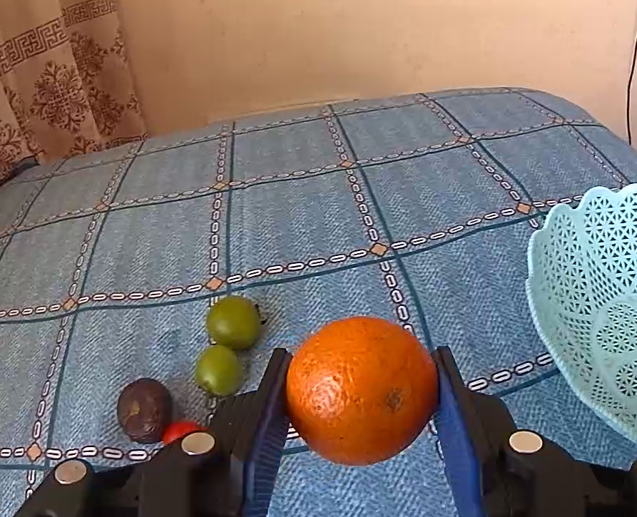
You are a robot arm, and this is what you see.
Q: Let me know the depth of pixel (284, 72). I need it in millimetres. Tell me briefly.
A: About 1088 millimeters.
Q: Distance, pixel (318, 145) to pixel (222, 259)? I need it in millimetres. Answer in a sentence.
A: That's roughly 188 millimeters.
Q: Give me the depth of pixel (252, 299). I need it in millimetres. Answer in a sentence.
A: I'd say 313 millimeters.
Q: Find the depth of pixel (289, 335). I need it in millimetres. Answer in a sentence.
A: The depth is 286 millimeters.
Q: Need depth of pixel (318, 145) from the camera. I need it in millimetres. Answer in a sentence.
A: Pixel (318, 145) sits about 464 millimeters away.
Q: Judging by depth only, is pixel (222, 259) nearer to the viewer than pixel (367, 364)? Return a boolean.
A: false
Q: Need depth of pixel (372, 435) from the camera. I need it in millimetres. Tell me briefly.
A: Somewhere near 92 millimeters.
